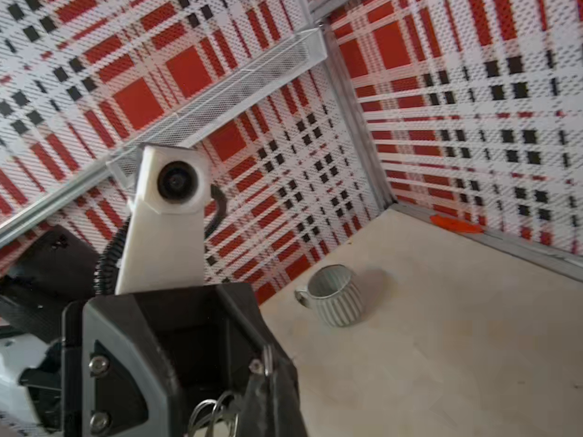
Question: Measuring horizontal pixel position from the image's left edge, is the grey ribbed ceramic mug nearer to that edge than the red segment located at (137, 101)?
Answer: no

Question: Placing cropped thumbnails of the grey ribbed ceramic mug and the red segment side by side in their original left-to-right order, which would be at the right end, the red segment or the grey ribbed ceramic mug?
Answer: the grey ribbed ceramic mug

